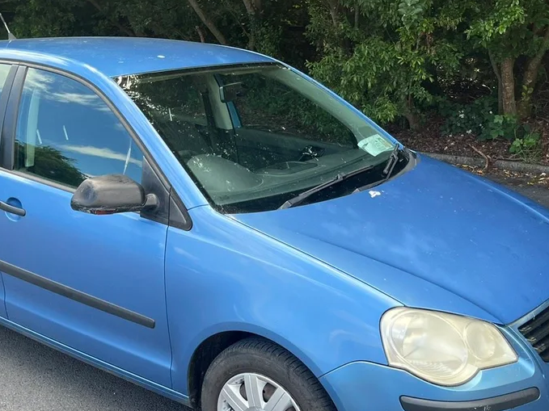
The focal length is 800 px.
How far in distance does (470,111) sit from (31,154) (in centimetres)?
644

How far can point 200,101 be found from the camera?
12.3 ft

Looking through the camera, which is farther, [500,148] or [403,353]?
[500,148]

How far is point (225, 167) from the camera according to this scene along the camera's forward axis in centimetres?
346

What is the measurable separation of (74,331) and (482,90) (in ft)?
23.9

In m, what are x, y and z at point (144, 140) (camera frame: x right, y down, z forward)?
(-0.55, -0.27, 3.42)

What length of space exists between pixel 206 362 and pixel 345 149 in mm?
1279

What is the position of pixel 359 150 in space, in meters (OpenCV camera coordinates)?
(0.42, -0.27, 3.97)

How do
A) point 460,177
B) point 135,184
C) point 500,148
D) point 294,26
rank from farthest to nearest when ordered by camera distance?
1. point 294,26
2. point 500,148
3. point 460,177
4. point 135,184

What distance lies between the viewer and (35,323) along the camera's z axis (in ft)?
12.8

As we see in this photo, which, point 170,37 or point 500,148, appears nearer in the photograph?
point 500,148

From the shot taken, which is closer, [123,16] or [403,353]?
[403,353]

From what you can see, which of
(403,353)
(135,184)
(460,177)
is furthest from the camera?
(460,177)

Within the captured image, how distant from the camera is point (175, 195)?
10.7ft

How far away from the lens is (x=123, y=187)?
3.19 meters

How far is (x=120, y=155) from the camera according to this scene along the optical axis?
11.5ft

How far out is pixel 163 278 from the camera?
324 centimetres

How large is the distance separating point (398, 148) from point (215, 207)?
4.38 ft

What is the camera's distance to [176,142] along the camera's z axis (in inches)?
136

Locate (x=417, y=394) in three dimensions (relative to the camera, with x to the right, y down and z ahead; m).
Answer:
(0.49, 0.64, 2.69)

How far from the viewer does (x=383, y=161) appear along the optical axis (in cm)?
394

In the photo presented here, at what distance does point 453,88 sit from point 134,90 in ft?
22.6

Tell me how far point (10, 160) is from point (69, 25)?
10.5m
